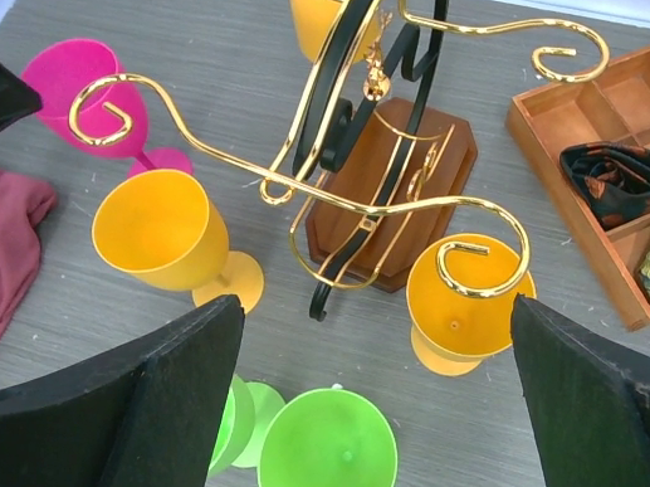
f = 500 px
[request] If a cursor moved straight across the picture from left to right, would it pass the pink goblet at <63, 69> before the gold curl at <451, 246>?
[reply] yes
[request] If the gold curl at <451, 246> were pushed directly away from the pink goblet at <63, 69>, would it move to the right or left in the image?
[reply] right
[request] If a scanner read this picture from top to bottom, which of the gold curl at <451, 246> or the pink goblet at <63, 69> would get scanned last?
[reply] the gold curl
